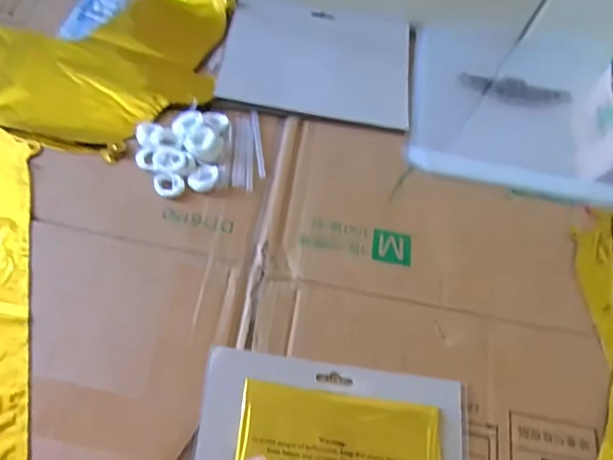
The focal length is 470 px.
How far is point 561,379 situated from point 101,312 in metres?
0.365

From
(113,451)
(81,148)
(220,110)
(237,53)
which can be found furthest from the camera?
(237,53)

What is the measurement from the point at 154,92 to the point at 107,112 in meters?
0.053

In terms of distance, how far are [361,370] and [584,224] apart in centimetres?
26.2

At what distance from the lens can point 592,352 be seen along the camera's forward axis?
16.07 inches

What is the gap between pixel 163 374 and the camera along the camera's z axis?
0.334 m

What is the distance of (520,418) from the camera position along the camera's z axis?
37.3cm

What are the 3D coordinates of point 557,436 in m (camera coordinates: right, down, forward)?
(0.186, 0.157, 0.371)

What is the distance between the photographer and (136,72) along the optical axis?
0.502 m

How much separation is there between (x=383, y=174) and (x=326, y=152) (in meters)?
0.058

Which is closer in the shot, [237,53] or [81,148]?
[81,148]

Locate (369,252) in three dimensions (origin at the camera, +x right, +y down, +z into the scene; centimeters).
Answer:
(5.1, 2.2, 42.8)

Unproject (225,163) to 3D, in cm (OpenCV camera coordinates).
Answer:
(-7.9, -6.0, 45.1)

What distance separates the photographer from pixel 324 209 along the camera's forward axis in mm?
447

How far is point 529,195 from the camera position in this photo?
0.502m

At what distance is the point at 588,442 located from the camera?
0.370 metres

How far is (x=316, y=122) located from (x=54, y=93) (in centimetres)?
26.4

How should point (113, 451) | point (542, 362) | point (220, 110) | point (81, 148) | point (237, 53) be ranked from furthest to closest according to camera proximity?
point (237, 53), point (220, 110), point (81, 148), point (542, 362), point (113, 451)

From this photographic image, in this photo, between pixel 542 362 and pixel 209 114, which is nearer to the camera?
pixel 542 362

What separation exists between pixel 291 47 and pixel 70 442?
455 mm

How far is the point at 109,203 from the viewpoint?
40.8 centimetres

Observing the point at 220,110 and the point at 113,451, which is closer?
the point at 113,451

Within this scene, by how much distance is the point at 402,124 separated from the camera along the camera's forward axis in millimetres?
517
